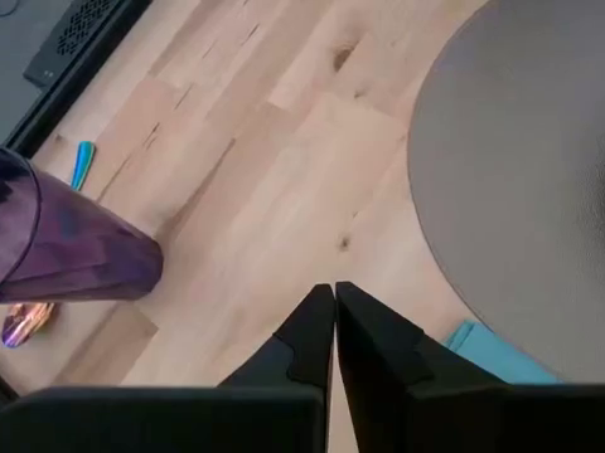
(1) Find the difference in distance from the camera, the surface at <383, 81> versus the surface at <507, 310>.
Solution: 2.5 inches.
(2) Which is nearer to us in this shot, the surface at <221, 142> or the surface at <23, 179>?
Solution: The surface at <23, 179>.
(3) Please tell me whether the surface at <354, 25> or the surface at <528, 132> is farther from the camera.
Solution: The surface at <354, 25>.
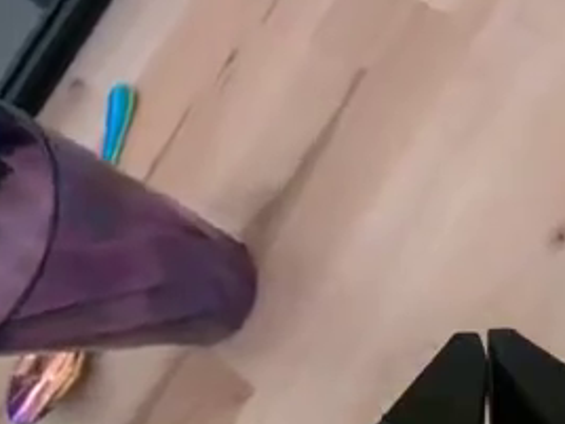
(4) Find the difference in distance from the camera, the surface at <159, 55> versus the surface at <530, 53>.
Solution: 4.2 inches.
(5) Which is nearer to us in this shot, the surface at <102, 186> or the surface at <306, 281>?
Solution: The surface at <102, 186>.
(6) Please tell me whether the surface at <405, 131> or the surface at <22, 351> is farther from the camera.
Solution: The surface at <405, 131>.
